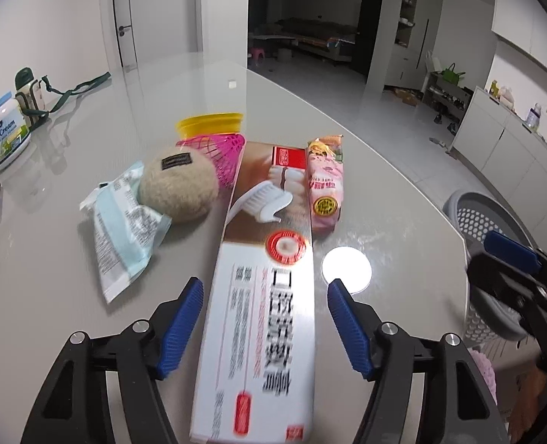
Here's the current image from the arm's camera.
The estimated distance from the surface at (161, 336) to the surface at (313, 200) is six inches.
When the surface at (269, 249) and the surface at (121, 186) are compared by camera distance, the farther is the surface at (121, 186).
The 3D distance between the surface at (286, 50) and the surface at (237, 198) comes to one hundred seventy-three inches.
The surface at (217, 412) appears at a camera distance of three inches.
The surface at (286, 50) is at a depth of one hundred thirty-one inches.
